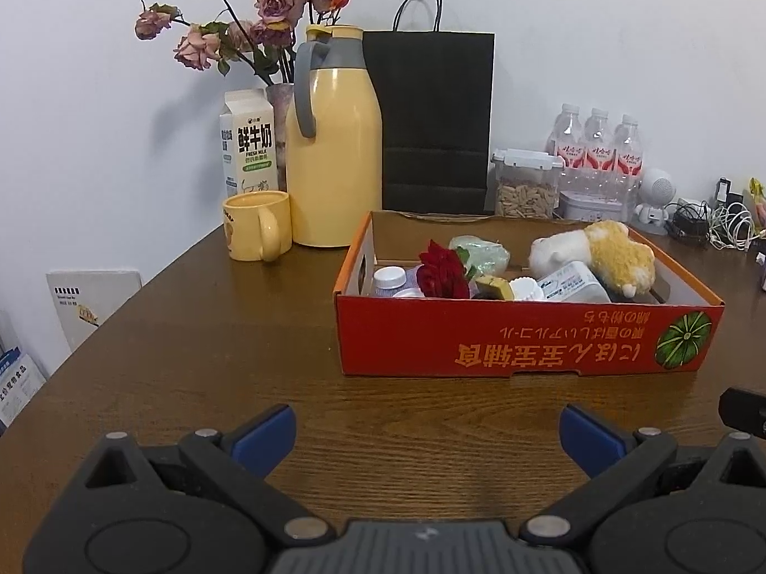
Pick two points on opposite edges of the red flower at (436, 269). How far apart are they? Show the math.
True span ~ 3.8 cm
Endpoints: (417, 269), (464, 269)
Span in pixels = 464 - 417 = 47 px
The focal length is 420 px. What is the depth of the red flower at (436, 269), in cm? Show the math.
Distance from the camera = focal length * true span / span in pixels = 420 * 3.8 / 47 = 34.0 cm
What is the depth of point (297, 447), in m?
0.246
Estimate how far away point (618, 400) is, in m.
0.295
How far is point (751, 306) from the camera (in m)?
0.459
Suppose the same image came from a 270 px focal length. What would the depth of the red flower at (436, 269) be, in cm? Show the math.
Distance from the camera = focal length * true span / span in pixels = 270 * 3.8 / 47 = 21.8 cm
